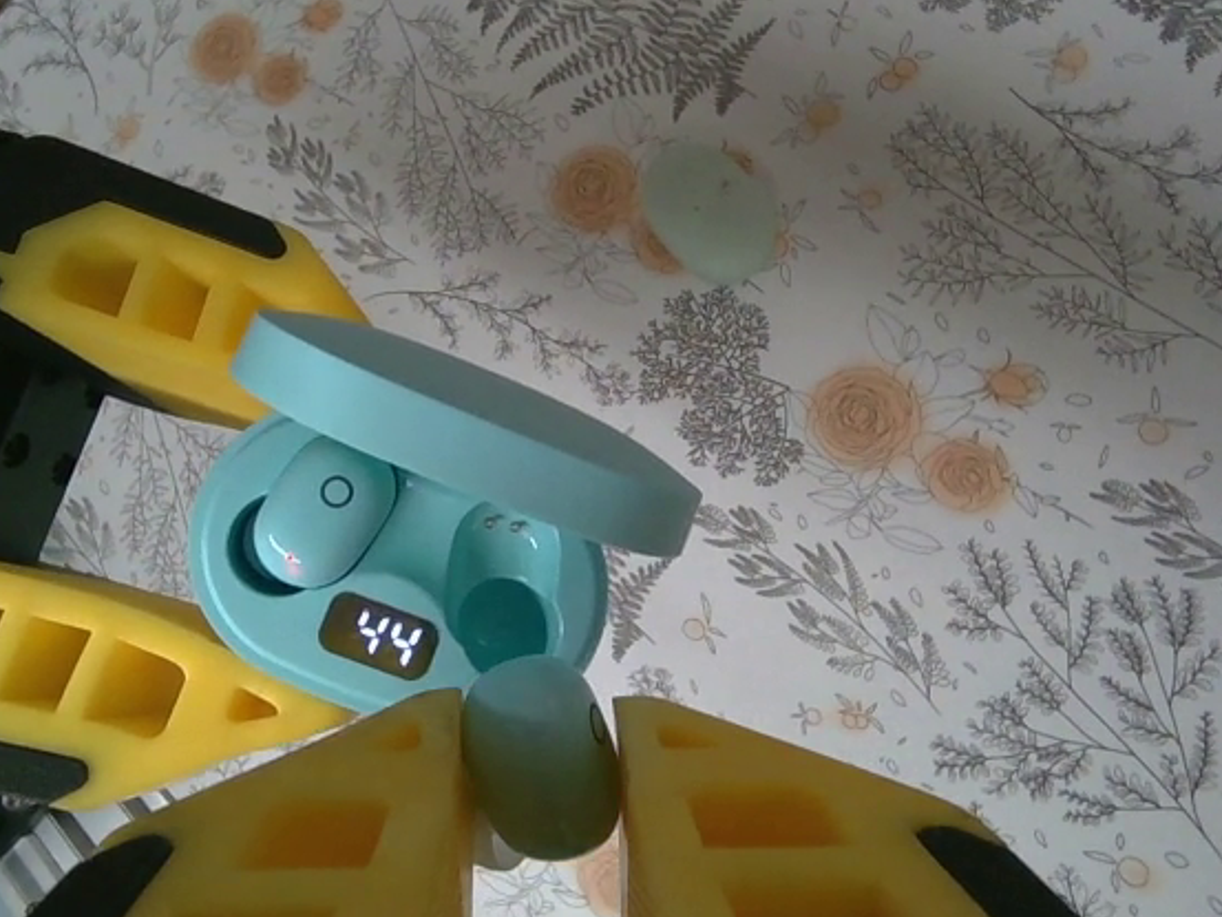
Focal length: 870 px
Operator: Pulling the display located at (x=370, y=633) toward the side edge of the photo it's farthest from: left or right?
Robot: right
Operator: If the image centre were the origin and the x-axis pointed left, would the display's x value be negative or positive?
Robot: positive
